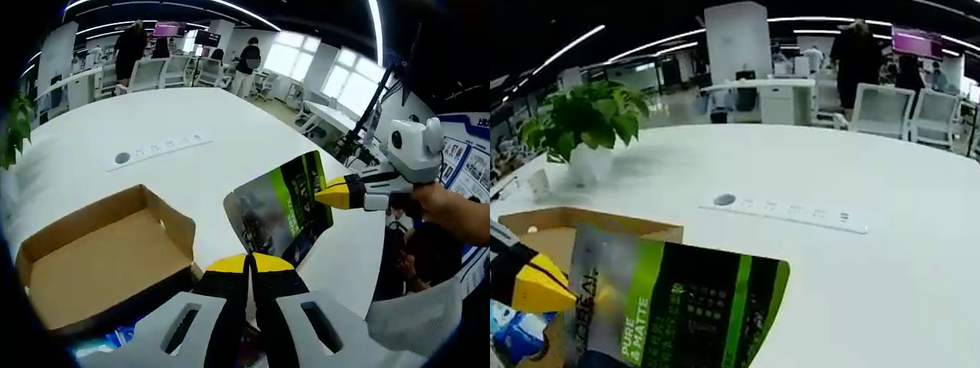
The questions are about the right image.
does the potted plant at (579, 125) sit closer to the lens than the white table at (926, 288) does no
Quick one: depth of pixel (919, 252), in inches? 12.2
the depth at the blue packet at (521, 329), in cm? 18.0
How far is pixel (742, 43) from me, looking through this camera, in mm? 5093
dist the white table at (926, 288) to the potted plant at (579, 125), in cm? 76.2
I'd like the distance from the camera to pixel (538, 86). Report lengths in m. 4.784
